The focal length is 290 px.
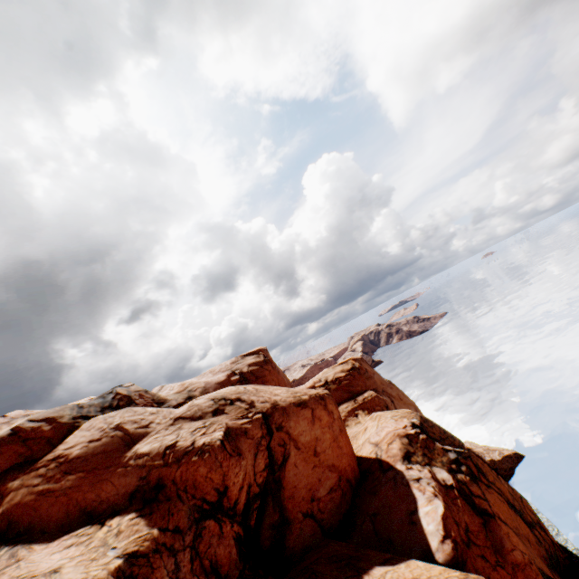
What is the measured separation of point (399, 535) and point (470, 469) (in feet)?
26.1

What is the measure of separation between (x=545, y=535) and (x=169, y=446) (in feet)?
104

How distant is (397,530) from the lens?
18.8 metres

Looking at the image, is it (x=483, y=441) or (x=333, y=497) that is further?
(x=483, y=441)

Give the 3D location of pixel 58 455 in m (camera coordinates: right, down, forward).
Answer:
(-14.55, 10.45, 18.22)

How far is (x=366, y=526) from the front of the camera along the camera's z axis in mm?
20078

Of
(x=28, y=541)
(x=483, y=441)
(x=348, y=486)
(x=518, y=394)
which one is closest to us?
(x=28, y=541)

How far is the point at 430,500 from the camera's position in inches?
731

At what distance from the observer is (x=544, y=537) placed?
77.8ft

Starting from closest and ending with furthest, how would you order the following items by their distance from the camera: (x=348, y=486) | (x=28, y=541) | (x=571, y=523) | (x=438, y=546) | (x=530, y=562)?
1. (x=28, y=541)
2. (x=438, y=546)
3. (x=530, y=562)
4. (x=348, y=486)
5. (x=571, y=523)

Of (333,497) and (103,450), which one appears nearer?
(103,450)

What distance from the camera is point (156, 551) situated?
1380 cm

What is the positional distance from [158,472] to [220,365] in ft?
53.8

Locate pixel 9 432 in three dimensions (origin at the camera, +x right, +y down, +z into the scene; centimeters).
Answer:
(-1869, 957, 1933)

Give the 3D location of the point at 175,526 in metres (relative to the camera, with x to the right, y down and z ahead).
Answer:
(-6.01, 12.53, 15.33)

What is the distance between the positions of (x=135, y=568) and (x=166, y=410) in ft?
36.9

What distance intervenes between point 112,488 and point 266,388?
45.3 ft

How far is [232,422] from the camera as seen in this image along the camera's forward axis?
20.6 metres

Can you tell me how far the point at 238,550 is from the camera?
16.0 meters

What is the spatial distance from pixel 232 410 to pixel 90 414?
10.9 m

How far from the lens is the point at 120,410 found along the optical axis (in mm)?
22156

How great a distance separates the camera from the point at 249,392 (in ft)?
84.6

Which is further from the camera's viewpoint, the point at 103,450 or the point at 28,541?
the point at 103,450
